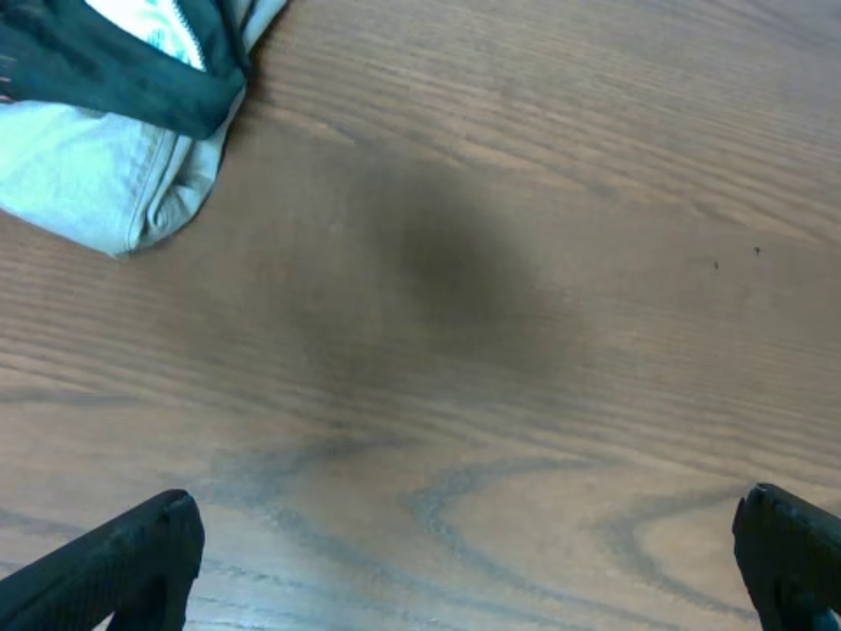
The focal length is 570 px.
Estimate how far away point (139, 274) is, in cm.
31.5
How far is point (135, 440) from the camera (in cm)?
28.8
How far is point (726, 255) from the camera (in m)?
0.396
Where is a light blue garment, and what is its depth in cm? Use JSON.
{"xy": [86, 172], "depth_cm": 27.6}
